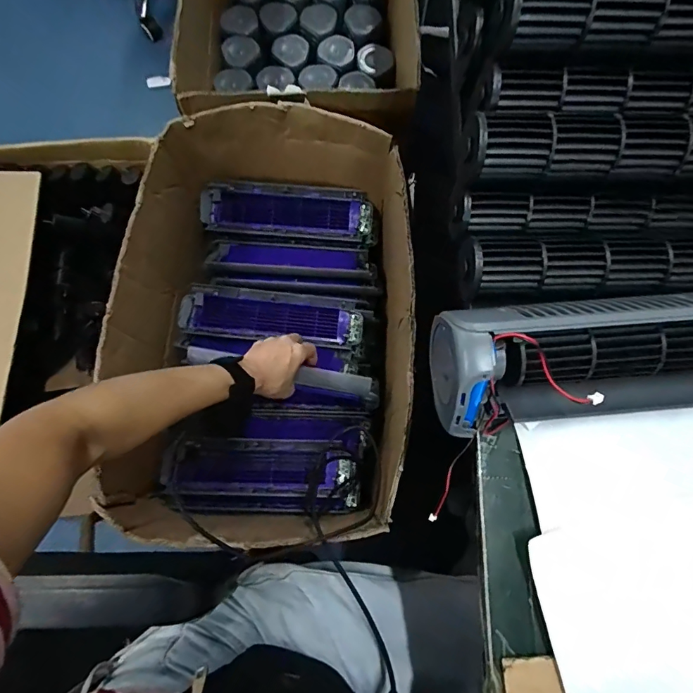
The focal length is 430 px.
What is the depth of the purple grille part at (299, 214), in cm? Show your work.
Opposite edges: (199, 203), (376, 219)
Physical size ≈ 31.1 cm
Size in the image = √((376 - 199)² + (219 - 203)²) = 178 px
Depth = focal length × physical size / size in the image = 430 × 31.1 / 178 = 75.1 cm
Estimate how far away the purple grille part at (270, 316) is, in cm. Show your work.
Opposite edges: (180, 307), (363, 325)
Physical size ≈ 30.0 cm
Size in the image = √((363 - 180)² + (325 - 307)²) = 184 px
Depth = focal length × physical size / size in the image = 430 × 30.0 / 184 = 70.1 cm
